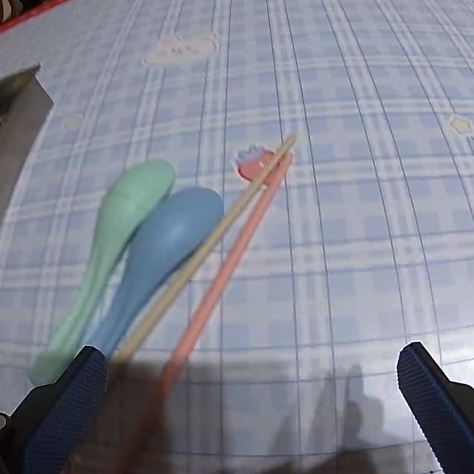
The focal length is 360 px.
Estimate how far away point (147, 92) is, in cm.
25.2
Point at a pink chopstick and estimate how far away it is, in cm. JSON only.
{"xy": [129, 450], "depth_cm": 14.9}
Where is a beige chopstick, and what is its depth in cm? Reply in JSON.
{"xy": [133, 341], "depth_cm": 16.9}
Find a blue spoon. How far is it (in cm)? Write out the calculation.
Pixel: (188, 215)
Edge pixels: (97, 326), (207, 188)
Size in the image = √((207 - 97)² + (326 - 188)²) = 176 px
Real size ≈ 9.6 cm
Distance from the camera = focal length · real size / size in the image = 360 · 9.6 / 176 = 19.6 cm
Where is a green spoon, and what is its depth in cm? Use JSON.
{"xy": [133, 196], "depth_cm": 18.9}
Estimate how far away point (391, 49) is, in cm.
23.5
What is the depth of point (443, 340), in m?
0.148
